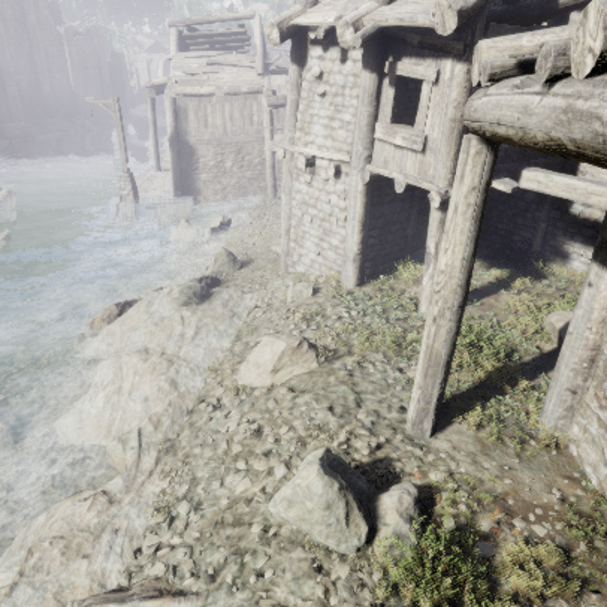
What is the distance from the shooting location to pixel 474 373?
8.39 m

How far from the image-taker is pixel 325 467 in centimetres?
527

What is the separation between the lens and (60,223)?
2459cm

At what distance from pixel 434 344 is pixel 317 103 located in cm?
753

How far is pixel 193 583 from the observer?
5628mm

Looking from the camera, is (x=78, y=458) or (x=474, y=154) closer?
(x=474, y=154)

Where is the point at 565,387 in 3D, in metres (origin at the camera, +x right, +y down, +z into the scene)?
(3.65, 1.16, 6.40)

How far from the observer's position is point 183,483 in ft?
23.9

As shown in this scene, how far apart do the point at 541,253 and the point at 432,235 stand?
16.4 feet

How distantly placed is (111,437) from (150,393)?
955 millimetres

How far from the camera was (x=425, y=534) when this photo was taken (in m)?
5.05

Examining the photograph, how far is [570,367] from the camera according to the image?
20.6 feet

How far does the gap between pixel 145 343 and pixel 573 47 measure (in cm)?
1007

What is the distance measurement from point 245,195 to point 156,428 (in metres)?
21.1

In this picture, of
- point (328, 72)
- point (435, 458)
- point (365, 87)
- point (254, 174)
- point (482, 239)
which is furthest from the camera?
point (254, 174)

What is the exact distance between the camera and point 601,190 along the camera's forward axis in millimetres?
9022

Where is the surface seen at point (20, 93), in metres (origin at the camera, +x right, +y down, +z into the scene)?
(-26.17, -19.70, 46.15)

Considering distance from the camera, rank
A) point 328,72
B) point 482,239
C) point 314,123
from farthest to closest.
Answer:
point 482,239 > point 314,123 > point 328,72

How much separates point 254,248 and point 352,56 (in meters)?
8.44

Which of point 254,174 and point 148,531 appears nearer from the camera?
point 148,531

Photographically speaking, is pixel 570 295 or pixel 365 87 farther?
pixel 570 295

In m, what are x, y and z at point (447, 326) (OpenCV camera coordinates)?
(1.90, 0.29, 6.12)

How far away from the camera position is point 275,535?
225 inches
